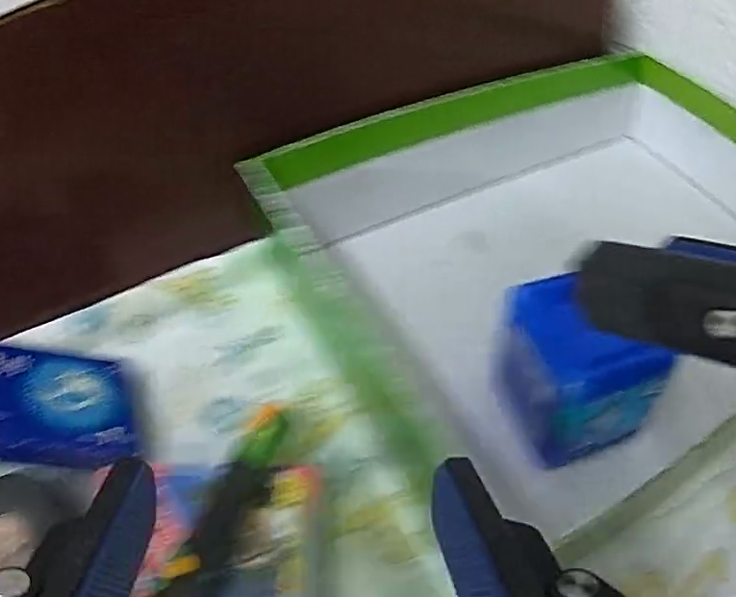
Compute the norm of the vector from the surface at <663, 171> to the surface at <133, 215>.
12.4 in
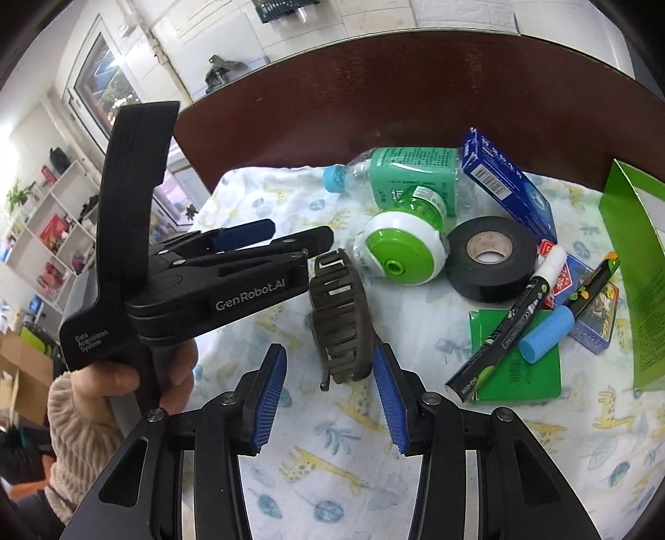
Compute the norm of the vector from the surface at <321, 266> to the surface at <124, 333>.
5.3 in
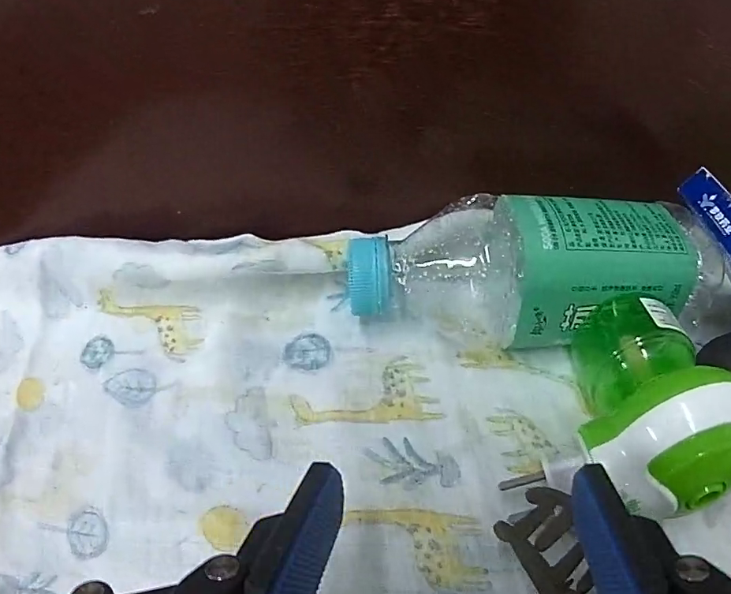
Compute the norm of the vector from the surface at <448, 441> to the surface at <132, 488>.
4.6 in
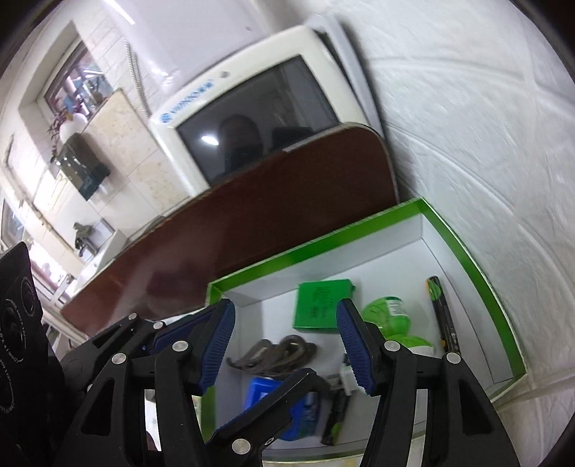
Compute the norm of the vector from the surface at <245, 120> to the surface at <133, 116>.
24.6 in
